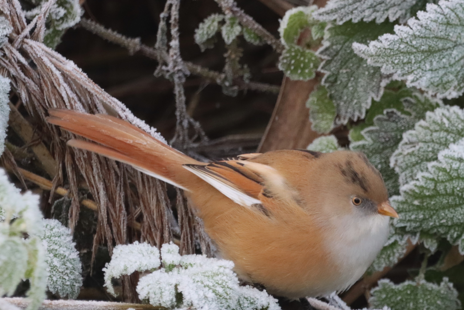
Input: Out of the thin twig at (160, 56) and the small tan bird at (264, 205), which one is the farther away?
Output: the thin twig
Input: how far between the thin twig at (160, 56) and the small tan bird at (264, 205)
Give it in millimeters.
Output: roughly 100 mm
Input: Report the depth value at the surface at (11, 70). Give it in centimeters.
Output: roughly 30.8 cm
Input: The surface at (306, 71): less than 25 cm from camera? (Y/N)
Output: N
